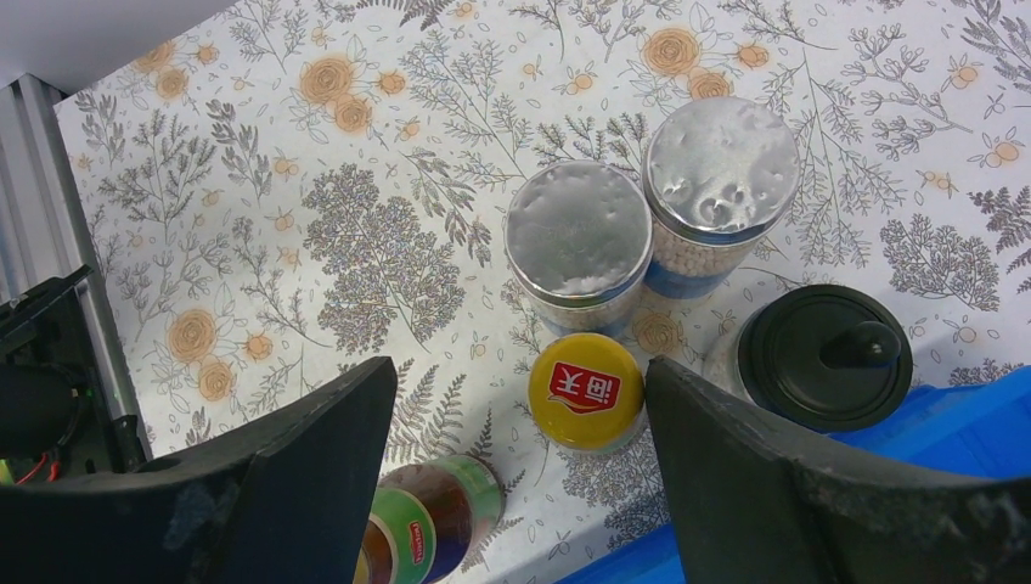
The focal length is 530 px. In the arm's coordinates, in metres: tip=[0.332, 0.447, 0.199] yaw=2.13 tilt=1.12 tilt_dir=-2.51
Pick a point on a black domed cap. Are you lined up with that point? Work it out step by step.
Black domed cap: pixel (827, 355)
Going straight down, the gripper lands at: (520, 364)
Error right in the image ≈ 0.112 m
Error up in the image ≈ 0.009 m
Image right, in the arm's axes = (cos(yaw), sin(yaw)) = (cos(2.13), sin(2.13)) = (-0.531, 0.848)
Image up, in the arm's axes = (-sin(yaw), cos(yaw)) = (-0.848, -0.531)
Move = error right * image right + error up * image up = 0.112 * (-0.531, 0.848) + 0.009 * (-0.848, -0.531) = (-0.067, 0.090) m
Goal = tip + move = (0.332, 0.447) + (-0.067, 0.090) = (0.265, 0.537) m
Distance to move = sqrt((-0.067)^2 + 0.090^2) = 0.112 m
Lined up (within 0.02 m)? 0.112 >= 0.02, so no
